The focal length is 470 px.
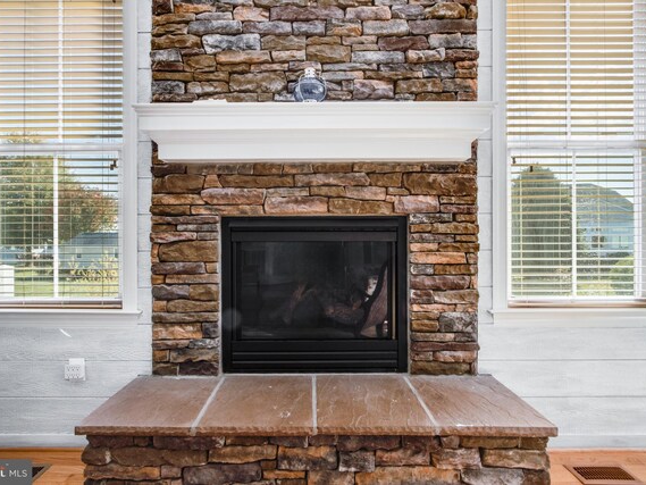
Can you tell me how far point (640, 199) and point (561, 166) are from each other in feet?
1.40

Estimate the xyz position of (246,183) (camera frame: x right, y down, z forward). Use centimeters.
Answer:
(-35, -27, 217)

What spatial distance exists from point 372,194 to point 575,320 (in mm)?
1145

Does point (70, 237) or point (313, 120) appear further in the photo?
point (70, 237)

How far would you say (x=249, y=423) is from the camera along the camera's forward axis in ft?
5.42

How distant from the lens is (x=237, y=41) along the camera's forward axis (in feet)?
7.07

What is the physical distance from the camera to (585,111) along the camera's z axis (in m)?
2.31

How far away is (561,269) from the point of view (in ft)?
7.57

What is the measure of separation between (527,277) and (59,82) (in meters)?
2.48

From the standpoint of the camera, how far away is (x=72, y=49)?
227cm

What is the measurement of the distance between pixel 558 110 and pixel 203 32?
1.74m

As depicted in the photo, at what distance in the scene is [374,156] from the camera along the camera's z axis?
2050 millimetres

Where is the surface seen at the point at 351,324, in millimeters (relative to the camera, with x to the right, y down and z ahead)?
(137, 396, 2272)

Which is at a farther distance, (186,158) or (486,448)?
(186,158)

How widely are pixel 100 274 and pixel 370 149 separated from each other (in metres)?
1.44

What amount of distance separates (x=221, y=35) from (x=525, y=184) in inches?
63.3

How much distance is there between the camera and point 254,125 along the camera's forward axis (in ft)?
6.36

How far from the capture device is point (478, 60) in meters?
2.22

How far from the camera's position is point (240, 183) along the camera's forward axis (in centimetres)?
216

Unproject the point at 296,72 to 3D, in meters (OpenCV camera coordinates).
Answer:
(-0.12, -0.79, 2.16)
